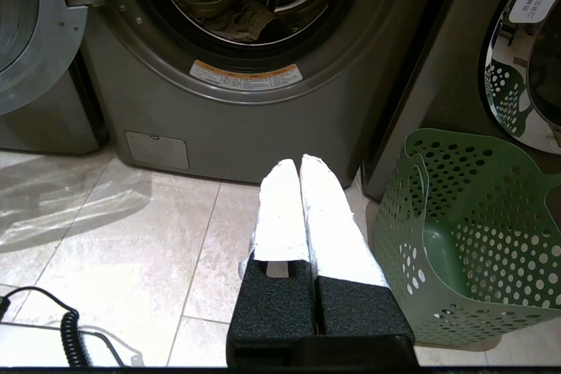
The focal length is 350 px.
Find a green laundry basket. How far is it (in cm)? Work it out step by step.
Location: (490, 273)
Edge pixels: (476, 341), (499, 139)
Apparent size = sqrt((499 - 476)**2 + (341 - 139)**2) = 203 px
Real size ~ 42.2 cm
Depth = focal length * real size / apparent size = 350 * 42.2 / 203 = 72.8 cm
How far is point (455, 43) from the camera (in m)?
0.638
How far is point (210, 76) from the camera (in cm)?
77.9
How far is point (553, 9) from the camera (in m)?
0.556
